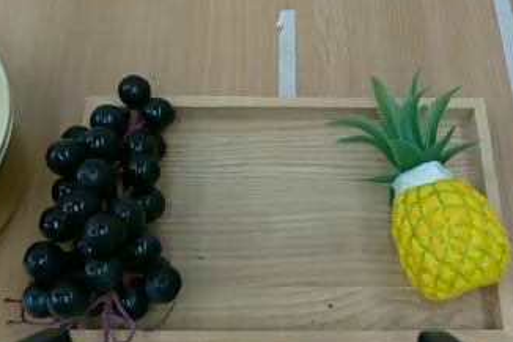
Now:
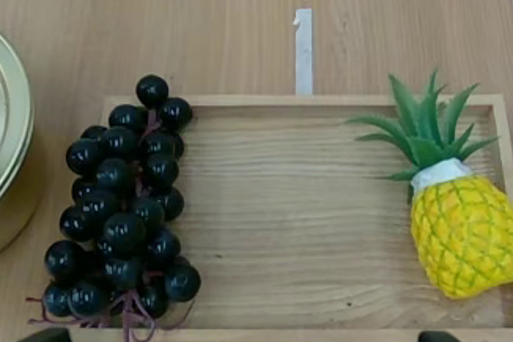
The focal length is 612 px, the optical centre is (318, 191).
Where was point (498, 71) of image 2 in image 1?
[479, 74]
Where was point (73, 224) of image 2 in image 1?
[52, 225]
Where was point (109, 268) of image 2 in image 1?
[89, 269]
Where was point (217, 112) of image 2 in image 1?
[200, 113]
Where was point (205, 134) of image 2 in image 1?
[187, 135]
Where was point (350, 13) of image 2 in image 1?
[333, 15]
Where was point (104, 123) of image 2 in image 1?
[85, 123]
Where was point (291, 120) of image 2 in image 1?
[274, 122]
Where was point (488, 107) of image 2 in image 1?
[470, 111]
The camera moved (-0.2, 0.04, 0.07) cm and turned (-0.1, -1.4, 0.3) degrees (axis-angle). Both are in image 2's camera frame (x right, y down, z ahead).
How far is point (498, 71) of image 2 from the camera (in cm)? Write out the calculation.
Same point in image 1: (479, 74)
Lens distortion: small
Without the rotation = (479, 74) rotated by (0.1, 1.4, -0.3) degrees = (495, 71)
Shift in x = 495 − 498 = -3 px, too small to triangulate
Estimated depth ≈ 43.1 cm
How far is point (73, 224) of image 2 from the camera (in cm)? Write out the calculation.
Same point in image 1: (52, 225)
Lens distortion: small
Without the rotation = (52, 225) rotated by (0.1, 1.4, -0.3) degrees = (70, 225)
Shift in x = 70 − 73 = -3 px, too small to triangulate
Estimated depth ≈ 31.8 cm
